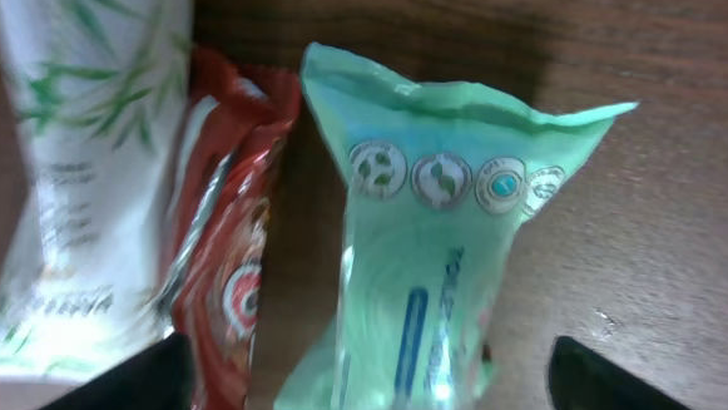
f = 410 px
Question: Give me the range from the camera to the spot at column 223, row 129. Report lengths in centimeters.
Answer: That's 12.1 centimeters.

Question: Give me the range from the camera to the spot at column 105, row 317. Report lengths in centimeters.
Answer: That's 13.3 centimeters.

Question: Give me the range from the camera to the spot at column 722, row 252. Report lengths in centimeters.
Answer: That's 13.8 centimeters.

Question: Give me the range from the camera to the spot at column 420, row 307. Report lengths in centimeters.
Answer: That's 10.2 centimeters.

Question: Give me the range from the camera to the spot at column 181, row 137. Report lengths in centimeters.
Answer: That's 12.5 centimeters.

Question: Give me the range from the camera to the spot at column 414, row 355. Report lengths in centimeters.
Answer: That's 10.7 centimeters.

